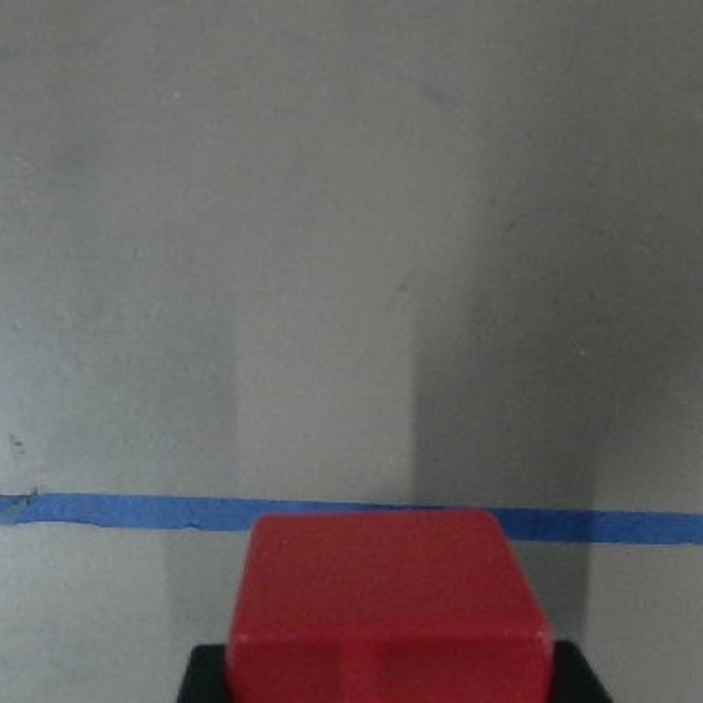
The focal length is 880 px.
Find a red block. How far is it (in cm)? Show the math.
Pixel: (392, 639)
Edges: (229, 669), (550, 669)
Apparent size = 550 - 229 = 321 px
Physical size ≈ 4.9 cm
Distance from the camera = focal length · physical size / apparent size = 880 · 4.9 / 321 = 13.4 cm
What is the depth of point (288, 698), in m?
0.133
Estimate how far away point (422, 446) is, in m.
0.242
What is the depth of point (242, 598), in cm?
14.4
